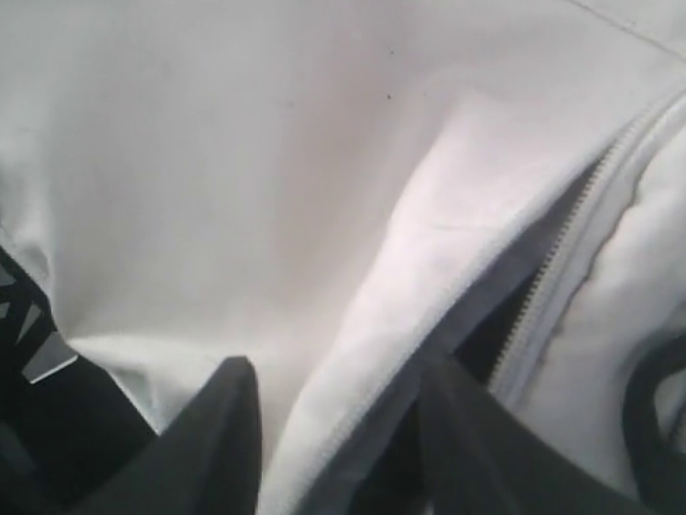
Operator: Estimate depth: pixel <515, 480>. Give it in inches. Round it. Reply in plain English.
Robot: Around 3 in.
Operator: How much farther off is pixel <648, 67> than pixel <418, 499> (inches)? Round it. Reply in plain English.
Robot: My estimate is 4 in.
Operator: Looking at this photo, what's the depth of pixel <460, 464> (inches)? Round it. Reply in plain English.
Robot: Pixel <460, 464> sits about 4 in away.
